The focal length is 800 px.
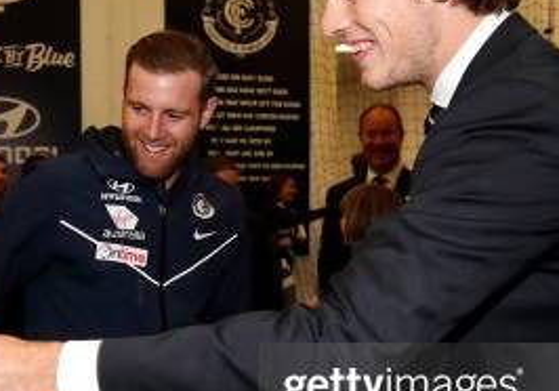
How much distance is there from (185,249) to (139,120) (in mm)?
392

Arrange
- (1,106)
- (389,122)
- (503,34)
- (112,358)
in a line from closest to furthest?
(112,358), (503,34), (389,122), (1,106)

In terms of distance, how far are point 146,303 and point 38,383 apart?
41.9 inches

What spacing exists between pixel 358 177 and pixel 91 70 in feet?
10.1

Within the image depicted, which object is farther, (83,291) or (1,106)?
(1,106)

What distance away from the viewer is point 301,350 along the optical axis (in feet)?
3.83

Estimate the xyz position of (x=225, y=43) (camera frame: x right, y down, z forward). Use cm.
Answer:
(-48, -131, 710)

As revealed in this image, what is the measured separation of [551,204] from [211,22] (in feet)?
20.2

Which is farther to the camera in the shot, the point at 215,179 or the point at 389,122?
the point at 389,122

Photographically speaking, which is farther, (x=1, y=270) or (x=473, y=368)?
(x=1, y=270)

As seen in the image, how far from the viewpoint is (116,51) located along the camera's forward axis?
7.09 m

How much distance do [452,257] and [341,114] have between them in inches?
269

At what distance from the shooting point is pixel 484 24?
4.79ft

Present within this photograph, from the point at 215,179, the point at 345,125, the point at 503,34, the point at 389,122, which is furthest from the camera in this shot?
the point at 345,125

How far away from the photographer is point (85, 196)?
2202mm

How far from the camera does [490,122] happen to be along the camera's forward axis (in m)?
1.23

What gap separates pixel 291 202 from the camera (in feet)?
21.9

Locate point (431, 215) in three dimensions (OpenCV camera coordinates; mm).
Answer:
(213, 31, 1205)

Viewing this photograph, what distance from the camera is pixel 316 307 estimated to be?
47.6 inches

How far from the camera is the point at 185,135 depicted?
2.34 m

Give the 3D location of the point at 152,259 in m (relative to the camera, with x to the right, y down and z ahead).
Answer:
(-0.35, 0.18, 2.22)

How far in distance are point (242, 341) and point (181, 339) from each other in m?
0.09

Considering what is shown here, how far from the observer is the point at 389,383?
48.8 inches
